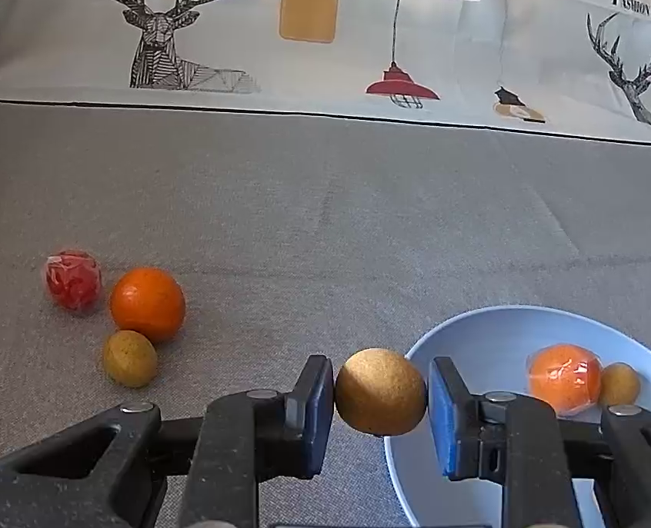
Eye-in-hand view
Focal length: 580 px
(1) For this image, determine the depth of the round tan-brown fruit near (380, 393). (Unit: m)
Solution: 0.132 meters.
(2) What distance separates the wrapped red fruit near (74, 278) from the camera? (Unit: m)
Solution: 0.275 meters.
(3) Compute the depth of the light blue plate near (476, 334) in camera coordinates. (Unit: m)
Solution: 0.301 meters.
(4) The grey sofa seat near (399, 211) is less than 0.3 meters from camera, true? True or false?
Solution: False.
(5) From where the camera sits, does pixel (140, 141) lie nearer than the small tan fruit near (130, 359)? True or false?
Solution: False.
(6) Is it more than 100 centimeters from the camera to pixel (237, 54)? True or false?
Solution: False.
